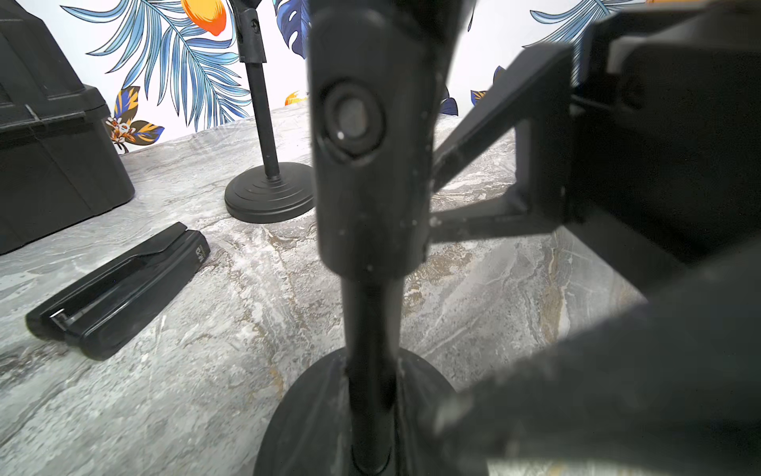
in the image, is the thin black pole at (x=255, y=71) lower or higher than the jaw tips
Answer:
higher
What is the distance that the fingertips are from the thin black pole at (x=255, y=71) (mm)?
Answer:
276 mm
